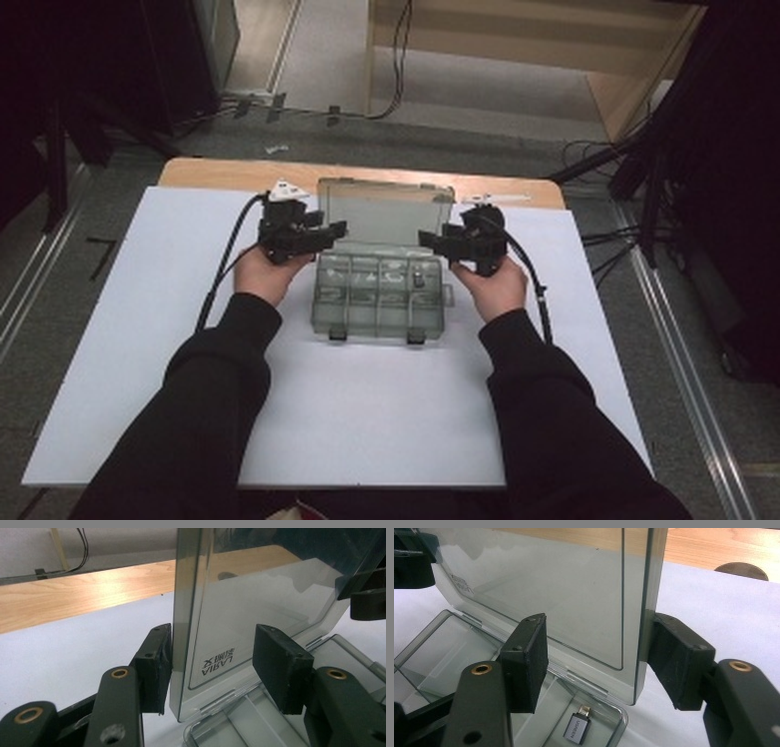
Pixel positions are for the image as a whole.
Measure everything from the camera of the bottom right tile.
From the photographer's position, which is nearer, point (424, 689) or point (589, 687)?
point (589, 687)

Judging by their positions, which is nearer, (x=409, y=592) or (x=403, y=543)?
(x=403, y=543)

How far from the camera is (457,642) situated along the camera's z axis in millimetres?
180

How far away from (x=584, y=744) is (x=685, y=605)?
145 mm

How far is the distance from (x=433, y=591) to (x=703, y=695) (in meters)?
0.351

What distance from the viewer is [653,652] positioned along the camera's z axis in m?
0.099

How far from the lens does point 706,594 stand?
7.77 inches

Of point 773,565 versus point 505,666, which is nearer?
point 505,666

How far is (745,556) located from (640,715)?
0.689 feet

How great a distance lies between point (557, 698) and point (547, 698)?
1.5cm

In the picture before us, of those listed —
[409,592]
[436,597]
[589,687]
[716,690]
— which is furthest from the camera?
[409,592]

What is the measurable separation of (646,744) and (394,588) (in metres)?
0.197

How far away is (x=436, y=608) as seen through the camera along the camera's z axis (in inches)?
10.90

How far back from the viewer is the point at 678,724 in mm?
151

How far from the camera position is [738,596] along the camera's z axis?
18.9 centimetres

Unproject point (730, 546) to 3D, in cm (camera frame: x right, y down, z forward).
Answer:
(16.3, -10.3, 24.7)

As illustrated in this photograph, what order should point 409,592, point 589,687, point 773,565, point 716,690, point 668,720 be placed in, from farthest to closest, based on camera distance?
1. point 409,592
2. point 773,565
3. point 668,720
4. point 589,687
5. point 716,690

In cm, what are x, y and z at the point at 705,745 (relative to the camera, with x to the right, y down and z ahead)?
(7.7, 7.0, 14.2)

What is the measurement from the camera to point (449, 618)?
20.7 centimetres

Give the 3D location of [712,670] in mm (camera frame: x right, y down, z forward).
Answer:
(44, 12, 77)

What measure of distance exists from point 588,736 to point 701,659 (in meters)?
0.111

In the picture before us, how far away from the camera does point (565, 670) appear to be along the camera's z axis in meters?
0.147

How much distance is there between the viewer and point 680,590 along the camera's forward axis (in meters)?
0.205
